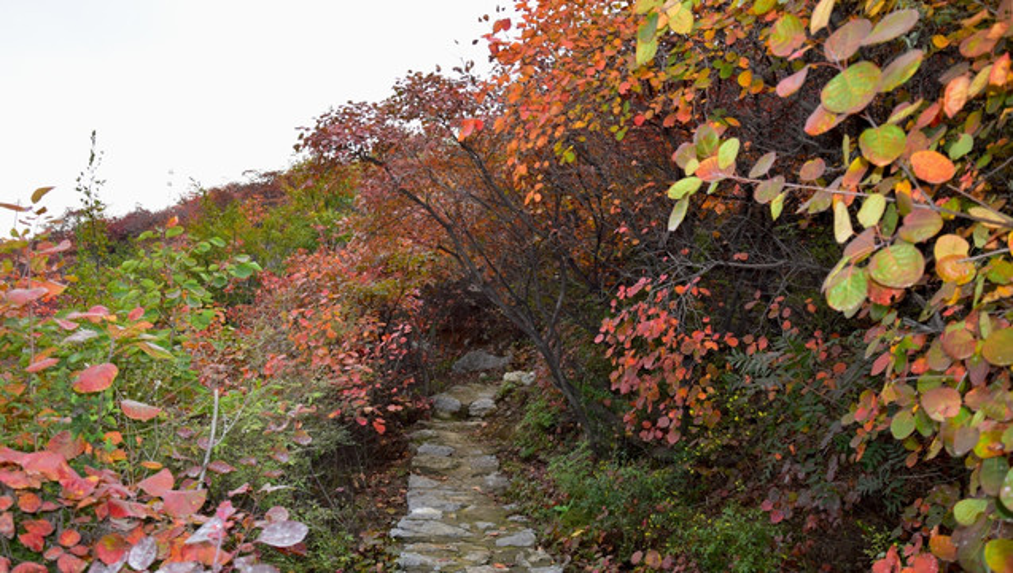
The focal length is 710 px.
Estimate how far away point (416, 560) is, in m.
4.941
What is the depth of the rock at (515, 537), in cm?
539.1
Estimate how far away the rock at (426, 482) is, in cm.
675.8
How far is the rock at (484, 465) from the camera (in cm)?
750.0
